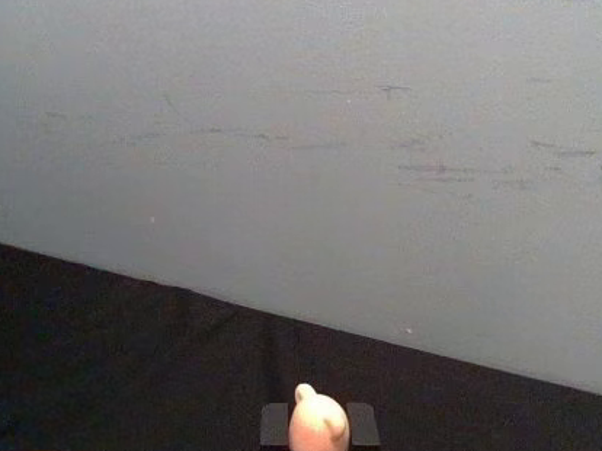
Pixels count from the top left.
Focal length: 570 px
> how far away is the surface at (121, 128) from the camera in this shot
587 millimetres
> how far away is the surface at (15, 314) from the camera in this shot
592 millimetres
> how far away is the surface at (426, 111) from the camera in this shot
423 millimetres
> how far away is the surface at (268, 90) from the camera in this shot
483 millimetres
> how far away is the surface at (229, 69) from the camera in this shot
495 millimetres
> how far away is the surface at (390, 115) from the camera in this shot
438 millimetres
